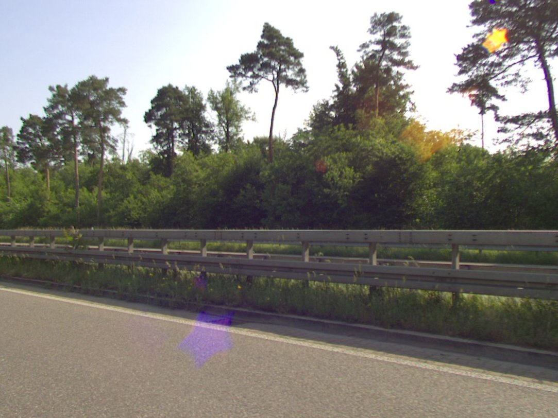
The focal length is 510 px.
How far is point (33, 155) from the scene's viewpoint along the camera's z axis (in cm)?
7412

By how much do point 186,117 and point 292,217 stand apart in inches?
1357

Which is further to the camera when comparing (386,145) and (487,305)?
(386,145)

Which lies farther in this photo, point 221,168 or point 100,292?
point 221,168

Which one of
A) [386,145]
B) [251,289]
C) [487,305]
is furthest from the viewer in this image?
[386,145]

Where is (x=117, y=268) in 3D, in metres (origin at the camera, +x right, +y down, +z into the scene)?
(-3.99, 1.43, 12.49)

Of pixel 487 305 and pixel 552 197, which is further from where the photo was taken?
pixel 552 197

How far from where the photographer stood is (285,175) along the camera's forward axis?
133ft

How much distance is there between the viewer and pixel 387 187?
36.7 m

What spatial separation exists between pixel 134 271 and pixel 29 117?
7633 cm

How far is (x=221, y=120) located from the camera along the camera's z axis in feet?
235

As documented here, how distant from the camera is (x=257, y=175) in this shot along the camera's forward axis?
44.9 metres

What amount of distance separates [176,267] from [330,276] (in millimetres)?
3826

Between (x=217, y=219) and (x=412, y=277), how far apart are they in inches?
1461

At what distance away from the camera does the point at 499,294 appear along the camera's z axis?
22.0 feet

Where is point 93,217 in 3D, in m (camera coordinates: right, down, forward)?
(-23.17, 1.04, 62.95)

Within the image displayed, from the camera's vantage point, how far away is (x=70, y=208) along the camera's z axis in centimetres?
6930

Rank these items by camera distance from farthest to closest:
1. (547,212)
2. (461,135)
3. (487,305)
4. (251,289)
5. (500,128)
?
1. (461,135)
2. (500,128)
3. (547,212)
4. (251,289)
5. (487,305)

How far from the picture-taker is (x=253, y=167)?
4414cm

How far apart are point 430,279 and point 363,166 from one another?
33.3m

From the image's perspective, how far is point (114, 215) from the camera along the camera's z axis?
5684cm

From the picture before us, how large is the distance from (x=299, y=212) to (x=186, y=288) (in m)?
29.6

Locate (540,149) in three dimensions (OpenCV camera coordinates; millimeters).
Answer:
(16578, -3707, 33551)
